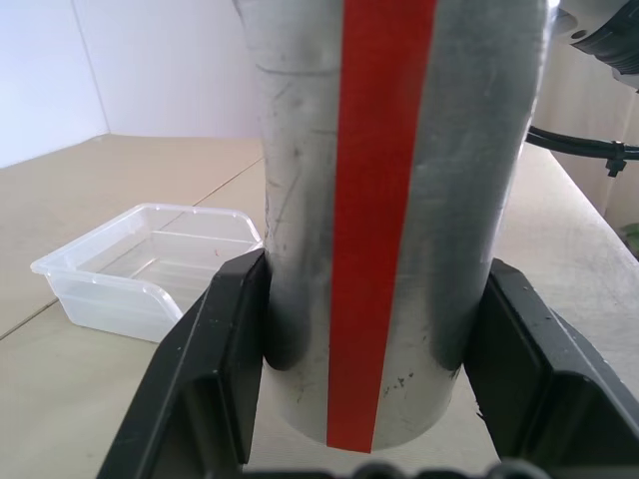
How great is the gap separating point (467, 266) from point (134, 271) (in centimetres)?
29.2

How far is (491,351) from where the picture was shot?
0.073m

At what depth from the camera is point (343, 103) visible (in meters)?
0.057

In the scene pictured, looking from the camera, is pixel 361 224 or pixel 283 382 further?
pixel 283 382

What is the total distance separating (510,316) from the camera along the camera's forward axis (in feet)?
0.220

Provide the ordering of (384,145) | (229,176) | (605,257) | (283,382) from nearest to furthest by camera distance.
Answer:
(384,145)
(283,382)
(605,257)
(229,176)

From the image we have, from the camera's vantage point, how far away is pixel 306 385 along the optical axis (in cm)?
8.2

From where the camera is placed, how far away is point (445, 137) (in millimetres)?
57

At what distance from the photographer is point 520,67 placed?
56mm

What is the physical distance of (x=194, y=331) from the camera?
0.213 ft

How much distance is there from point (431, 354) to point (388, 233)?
2.9 cm

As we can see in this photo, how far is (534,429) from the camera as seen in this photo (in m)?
0.064

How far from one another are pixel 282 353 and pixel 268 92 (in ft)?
0.170

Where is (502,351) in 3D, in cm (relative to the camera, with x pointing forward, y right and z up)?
(6.9, 3.2, -1.9)

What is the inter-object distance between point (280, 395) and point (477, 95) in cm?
7.4

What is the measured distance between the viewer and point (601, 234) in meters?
0.327

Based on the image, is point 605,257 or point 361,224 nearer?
point 361,224

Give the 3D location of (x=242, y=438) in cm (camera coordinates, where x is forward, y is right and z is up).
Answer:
(6.7, -1.3, -3.4)

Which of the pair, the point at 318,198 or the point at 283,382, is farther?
the point at 283,382

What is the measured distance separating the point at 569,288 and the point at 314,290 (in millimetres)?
258

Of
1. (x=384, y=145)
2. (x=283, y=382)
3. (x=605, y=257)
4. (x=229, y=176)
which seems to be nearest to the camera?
(x=384, y=145)

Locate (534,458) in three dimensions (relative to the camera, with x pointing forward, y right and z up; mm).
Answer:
(65, 36, -36)

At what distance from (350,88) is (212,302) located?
1.68 inches
